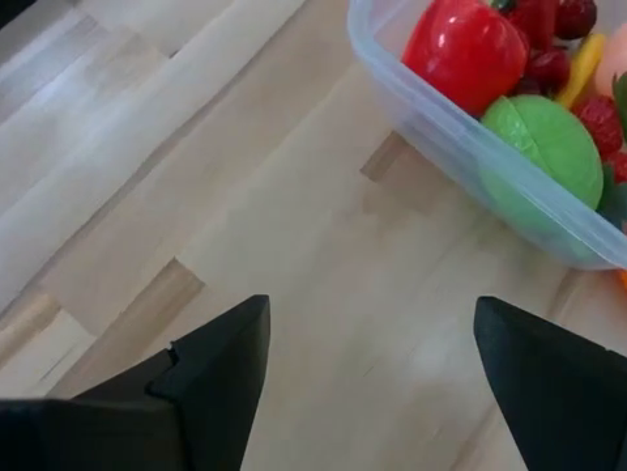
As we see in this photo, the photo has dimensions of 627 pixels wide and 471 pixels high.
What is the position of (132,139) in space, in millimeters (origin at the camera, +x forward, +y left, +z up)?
(242, 101, 54)

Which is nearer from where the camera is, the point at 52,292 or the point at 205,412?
the point at 205,412

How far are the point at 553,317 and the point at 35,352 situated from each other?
25.4cm

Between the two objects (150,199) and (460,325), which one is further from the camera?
(150,199)

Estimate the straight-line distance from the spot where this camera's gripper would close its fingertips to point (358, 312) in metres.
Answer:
0.101

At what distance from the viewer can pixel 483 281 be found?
20.9 centimetres

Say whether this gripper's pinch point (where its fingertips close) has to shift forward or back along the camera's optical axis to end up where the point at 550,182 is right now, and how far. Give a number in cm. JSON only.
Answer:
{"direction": "forward", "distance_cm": 3.9}

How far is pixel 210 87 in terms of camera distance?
0.250 meters

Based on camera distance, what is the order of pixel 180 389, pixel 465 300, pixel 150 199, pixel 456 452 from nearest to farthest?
1. pixel 180 389
2. pixel 456 452
3. pixel 465 300
4. pixel 150 199

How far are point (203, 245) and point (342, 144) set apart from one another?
0.093 m

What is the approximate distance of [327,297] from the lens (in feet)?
0.691

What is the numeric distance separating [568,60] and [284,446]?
0.789ft

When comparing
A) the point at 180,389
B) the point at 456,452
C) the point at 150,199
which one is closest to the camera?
the point at 180,389

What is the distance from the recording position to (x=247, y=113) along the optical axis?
0.799 feet

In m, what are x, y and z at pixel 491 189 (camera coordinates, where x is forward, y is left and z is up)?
(0.185, -0.080, 0.021)

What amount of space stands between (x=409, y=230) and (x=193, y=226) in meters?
0.113

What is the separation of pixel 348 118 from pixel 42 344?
19.5 centimetres

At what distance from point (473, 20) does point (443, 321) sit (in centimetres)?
14.0

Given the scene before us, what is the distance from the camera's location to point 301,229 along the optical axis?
222 mm

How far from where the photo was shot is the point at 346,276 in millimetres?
213

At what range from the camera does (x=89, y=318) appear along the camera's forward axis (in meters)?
0.213

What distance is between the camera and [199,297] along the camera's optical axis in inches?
8.41

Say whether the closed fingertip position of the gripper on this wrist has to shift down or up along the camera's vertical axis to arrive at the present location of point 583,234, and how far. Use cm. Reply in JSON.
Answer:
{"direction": "up", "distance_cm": 2.1}

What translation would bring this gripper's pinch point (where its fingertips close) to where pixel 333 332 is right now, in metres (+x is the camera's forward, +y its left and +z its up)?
(0.097, 0.006, -0.027)

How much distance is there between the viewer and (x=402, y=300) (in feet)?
0.683

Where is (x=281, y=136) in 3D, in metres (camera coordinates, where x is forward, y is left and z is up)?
(0.238, 0.018, 0.055)
